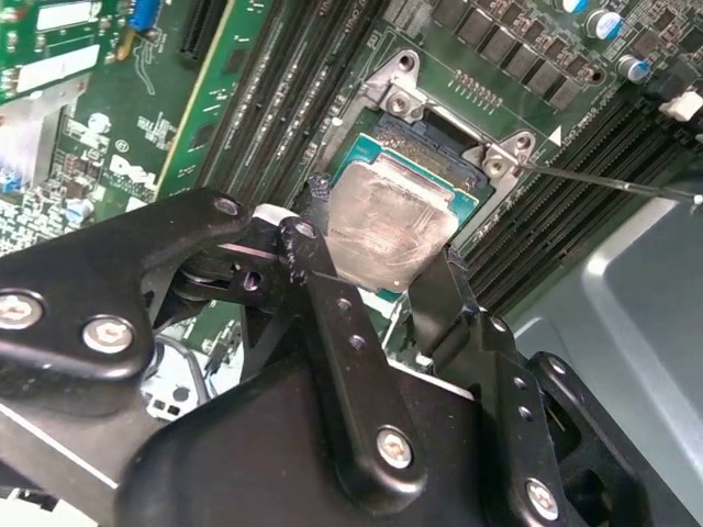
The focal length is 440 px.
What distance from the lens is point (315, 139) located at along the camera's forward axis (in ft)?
0.569

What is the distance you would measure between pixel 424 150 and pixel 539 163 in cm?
4.8

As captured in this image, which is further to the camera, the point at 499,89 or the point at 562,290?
the point at 562,290

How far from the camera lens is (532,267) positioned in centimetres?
20.4

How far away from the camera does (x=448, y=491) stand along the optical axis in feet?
0.223

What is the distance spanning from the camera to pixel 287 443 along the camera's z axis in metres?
0.062

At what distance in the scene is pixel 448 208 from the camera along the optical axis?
0.141 m

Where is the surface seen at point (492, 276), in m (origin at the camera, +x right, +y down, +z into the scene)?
(0.068, 0.007, 0.208)

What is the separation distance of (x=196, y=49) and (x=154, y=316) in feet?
0.340

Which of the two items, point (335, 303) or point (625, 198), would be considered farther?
point (625, 198)

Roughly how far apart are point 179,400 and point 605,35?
0.298m

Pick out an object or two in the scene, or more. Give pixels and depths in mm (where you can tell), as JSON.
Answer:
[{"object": "thin metal rod", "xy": [615, 182]}, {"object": "cpu", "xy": [390, 226], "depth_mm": 143}]

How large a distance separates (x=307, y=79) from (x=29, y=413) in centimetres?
13.8

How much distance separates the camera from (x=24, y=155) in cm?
16.9

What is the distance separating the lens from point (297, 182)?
0.184 meters

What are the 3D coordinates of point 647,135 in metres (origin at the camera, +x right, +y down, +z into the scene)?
(0.115, -0.048, 0.166)

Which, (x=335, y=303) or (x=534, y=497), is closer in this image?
(x=534, y=497)

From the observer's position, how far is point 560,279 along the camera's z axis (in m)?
0.209
